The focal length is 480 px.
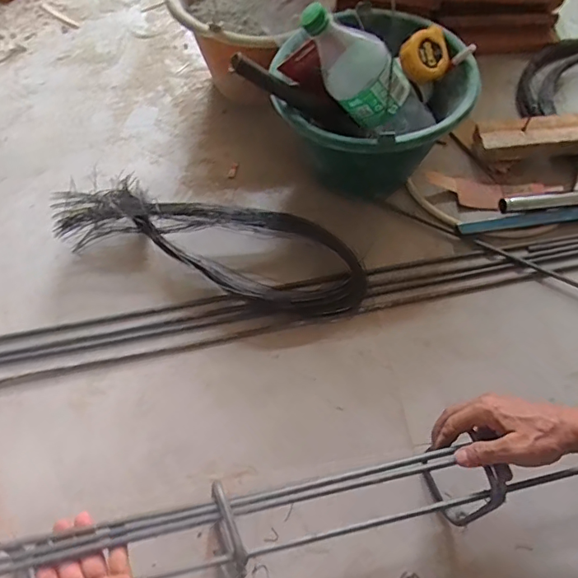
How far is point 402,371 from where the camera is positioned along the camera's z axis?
25.66 inches

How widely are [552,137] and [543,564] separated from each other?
61.8 cm

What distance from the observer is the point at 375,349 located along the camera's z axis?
2.168 feet

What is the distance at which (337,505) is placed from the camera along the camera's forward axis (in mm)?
576

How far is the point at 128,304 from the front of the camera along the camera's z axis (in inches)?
27.46

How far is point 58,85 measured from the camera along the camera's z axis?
865 mm

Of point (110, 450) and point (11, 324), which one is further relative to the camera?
point (11, 324)

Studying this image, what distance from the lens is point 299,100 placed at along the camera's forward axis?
2.206ft

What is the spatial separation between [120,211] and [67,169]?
0.194 m

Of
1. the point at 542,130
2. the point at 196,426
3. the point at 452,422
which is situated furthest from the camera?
the point at 542,130

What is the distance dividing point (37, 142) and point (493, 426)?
812 mm

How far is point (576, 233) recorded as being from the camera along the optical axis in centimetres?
75.4

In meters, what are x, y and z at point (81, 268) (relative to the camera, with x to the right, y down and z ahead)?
(-0.309, -0.030, 0.711)

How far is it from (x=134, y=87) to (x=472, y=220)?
2.076 ft

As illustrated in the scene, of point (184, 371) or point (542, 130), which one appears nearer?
point (184, 371)

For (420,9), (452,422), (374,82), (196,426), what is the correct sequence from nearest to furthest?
1. (452,422)
2. (374,82)
3. (196,426)
4. (420,9)

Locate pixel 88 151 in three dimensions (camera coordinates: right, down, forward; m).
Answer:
(-0.339, -0.233, 0.806)

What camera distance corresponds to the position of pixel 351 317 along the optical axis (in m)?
0.674

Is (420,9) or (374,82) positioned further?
(420,9)

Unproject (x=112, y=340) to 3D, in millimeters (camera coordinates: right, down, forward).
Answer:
(-247, 72, 665)

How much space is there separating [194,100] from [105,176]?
21.3 centimetres

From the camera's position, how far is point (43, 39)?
0.913 meters

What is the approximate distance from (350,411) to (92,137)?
0.620 metres
